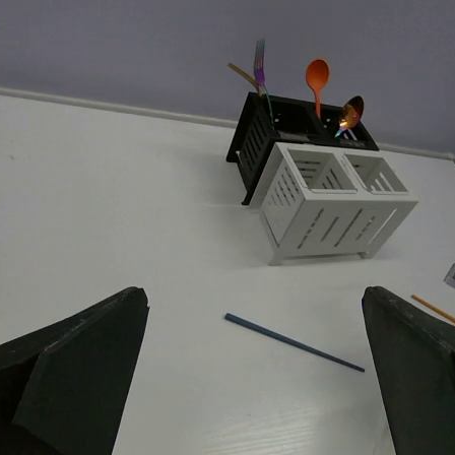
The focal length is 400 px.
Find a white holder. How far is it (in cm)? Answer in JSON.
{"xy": [333, 200], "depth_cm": 47.9}
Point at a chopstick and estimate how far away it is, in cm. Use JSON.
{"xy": [230, 317], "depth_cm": 47.5}
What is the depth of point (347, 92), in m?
0.787
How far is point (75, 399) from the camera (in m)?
0.095
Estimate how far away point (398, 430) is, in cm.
11.4
